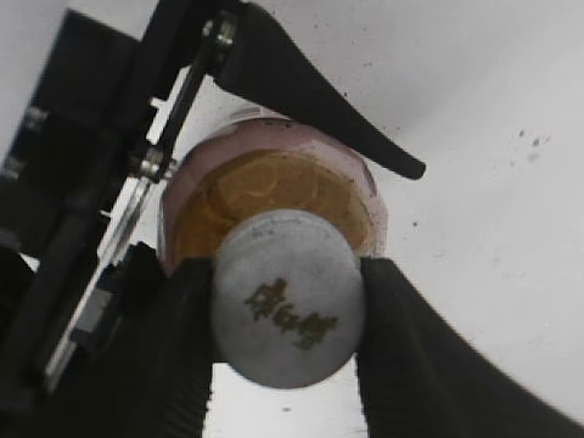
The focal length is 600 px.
Prompt: The cap located at <288, 314> and the spot at <66, 371>: which is further from the camera?
Response: the spot at <66, 371>

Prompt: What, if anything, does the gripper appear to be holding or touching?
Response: A round greyish-white cap-like object

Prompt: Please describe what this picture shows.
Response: A black gripper is positioned over a pale surface, with a round greyish-white object bearing dark handwritten-looking marks in front of a pinkish, round item with a brown interior.

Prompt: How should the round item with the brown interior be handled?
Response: Gently, keeping it level

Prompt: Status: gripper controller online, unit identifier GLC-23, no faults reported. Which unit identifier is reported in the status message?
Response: The reported unit identifier is GLC-23.

Prompt: From the camera's point of view, which is nearer: the spot at <22, 198> or the spot at <484, 134>?
Response: the spot at <22, 198>

